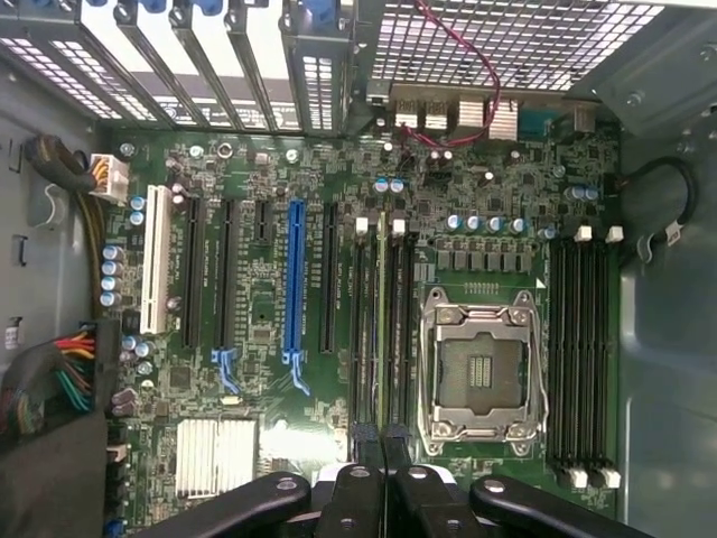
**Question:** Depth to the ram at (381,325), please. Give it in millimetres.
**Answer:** Estimated at 271 mm.

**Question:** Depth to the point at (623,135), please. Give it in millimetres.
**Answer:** Estimated at 284 mm.

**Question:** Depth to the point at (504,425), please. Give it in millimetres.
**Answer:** Estimated at 271 mm.

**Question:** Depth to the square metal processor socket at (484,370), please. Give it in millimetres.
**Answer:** Estimated at 273 mm.

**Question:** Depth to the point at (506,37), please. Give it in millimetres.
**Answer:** Estimated at 197 mm.

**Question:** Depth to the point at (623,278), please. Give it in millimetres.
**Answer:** Estimated at 283 mm.

